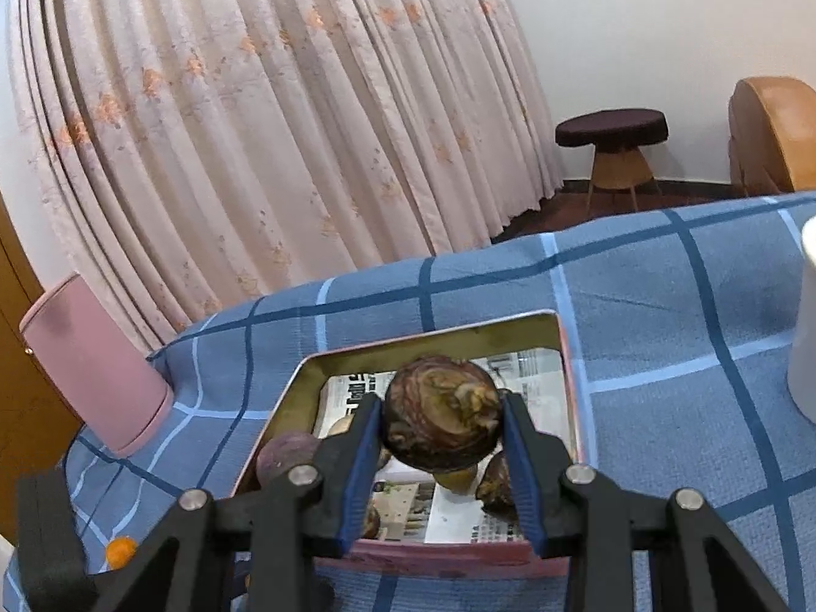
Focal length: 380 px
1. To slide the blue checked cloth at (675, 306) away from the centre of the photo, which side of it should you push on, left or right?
left
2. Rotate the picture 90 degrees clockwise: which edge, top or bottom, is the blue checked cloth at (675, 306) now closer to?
bottom
